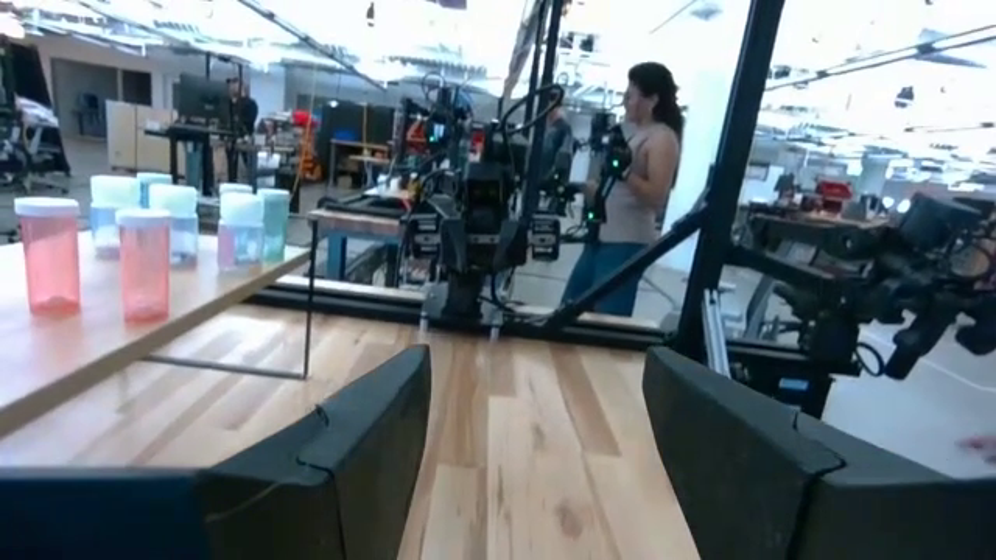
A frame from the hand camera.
Would you say the teal white-capped bottle near 274,196 is less than 180 millimeters from the gripper's fingertips? True or false?
false
